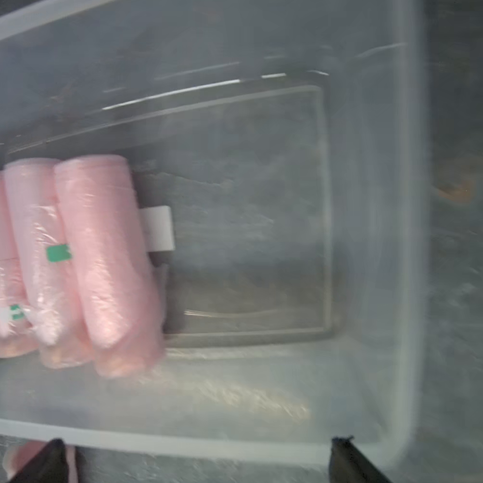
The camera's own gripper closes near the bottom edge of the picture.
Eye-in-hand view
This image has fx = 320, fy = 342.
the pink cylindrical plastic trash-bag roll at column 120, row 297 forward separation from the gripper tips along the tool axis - 12 cm
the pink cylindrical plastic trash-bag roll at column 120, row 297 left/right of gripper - left
